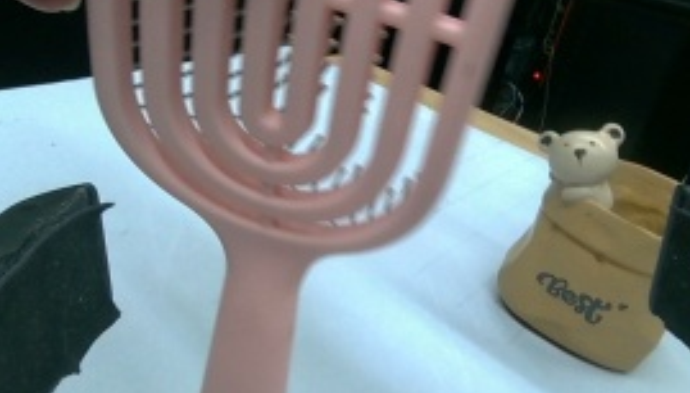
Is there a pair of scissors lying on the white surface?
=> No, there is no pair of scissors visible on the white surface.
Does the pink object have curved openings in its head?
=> Yes, the head of the pink object has curved openings.
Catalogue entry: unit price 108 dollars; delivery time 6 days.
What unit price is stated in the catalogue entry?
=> The stated unit price is 108 dollars.
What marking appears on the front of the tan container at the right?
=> The front of the tan container bears dark, stylised lettering that appears to read "Best".
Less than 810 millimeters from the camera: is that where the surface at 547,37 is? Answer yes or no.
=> no
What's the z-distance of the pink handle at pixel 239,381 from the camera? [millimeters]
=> 145
